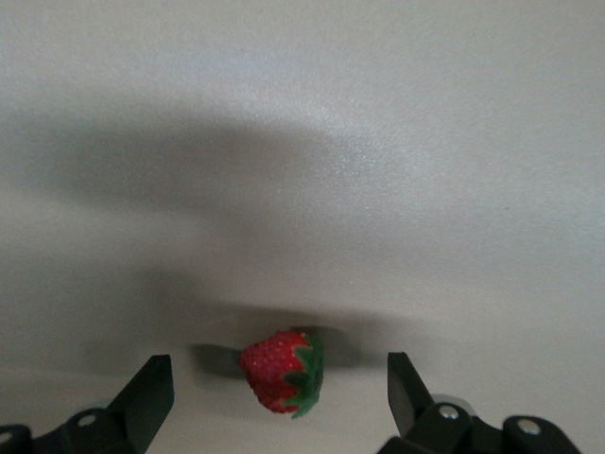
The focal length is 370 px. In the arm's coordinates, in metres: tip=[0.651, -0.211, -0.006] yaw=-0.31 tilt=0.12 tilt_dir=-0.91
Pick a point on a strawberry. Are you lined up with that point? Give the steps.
Strawberry: pixel (282, 366)
Spot straight below the gripper: (280, 361)
Offset right in the picture: about 0.000 m
Offset up in the picture: about 0.010 m
Picture right, in the arm's axes = (cos(yaw), sin(yaw)) = (cos(-0.31), sin(-0.31)) = (0.952, -0.305)
Picture up, in the arm's axes = (-sin(yaw), cos(yaw)) = (0.305, 0.952)
Move = offset right * picture right + offset up * picture up = 0.000 * (0.952, -0.305) + 0.010 * (0.305, 0.952) = (0.003, 0.010) m
Goal = tip + move = (0.651, -0.211) + (0.003, 0.010) = (0.654, -0.201) m
Length of the move = sqrt(0.003^2 + 0.010^2) = 0.010 m
Lined up (within 0.02 m)? 0.010 < 0.02, so yes
